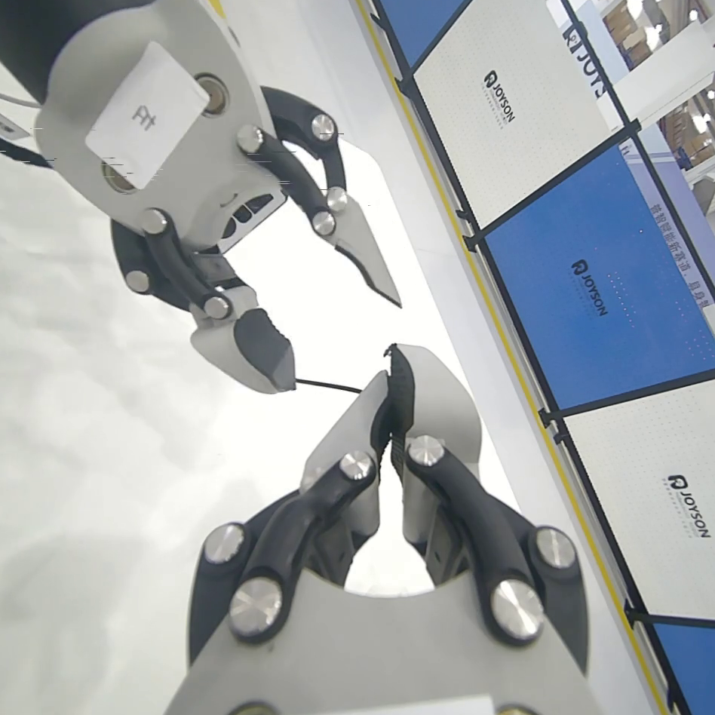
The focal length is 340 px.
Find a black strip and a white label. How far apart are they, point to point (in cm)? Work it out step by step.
Black strip: at (447, 26), depth ≈ 227.0 cm
White label: at (159, 101), depth ≈ 12.5 cm
Difference in the image plane ≈ 229.0 cm
Depth difference = 227.0 - 12.5 = 214.5 cm
Total distance = √(difference in the image plane² + depth difference²) = √(229.0² + 214.5²) = 313.8 cm
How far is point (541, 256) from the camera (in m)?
2.174
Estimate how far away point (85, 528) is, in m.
0.211
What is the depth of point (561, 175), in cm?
202.8
